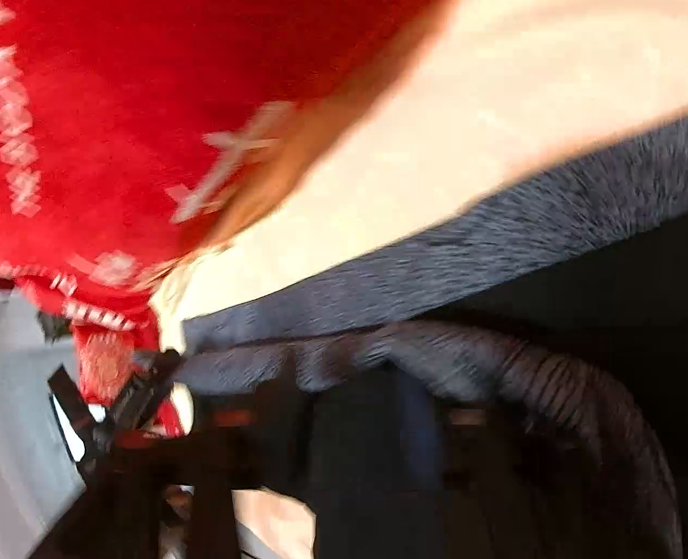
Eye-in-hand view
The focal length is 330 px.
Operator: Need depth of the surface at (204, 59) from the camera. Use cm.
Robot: Around 9.1 cm.
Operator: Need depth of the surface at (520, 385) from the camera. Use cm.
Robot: Around 9.0 cm.
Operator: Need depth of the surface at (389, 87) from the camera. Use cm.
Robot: Around 11.7 cm.
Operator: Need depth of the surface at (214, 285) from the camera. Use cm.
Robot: Around 32.6 cm.
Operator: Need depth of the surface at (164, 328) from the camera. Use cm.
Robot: Around 50.6 cm.
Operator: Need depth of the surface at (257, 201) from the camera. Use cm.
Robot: Around 21.3 cm.
